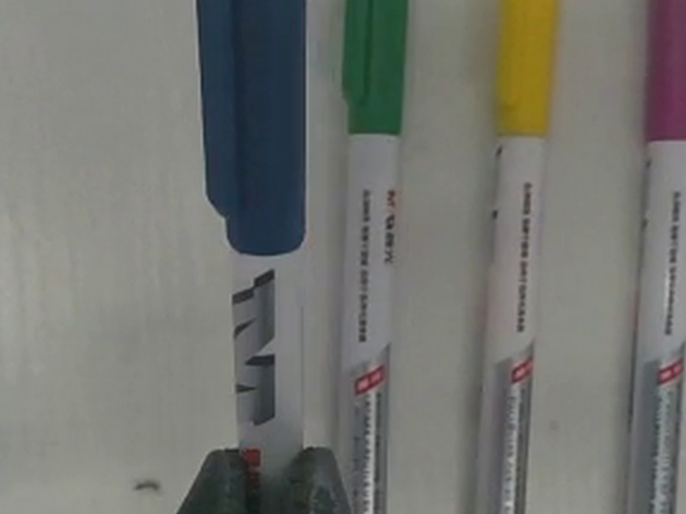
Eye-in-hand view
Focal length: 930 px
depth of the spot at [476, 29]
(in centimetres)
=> 19.7 centimetres
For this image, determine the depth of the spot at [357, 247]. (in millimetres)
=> 190 millimetres
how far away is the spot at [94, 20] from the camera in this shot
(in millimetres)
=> 184 millimetres
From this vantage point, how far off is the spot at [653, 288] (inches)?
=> 7.9 inches
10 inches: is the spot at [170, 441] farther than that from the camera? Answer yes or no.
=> No
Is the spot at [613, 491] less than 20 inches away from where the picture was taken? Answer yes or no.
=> Yes
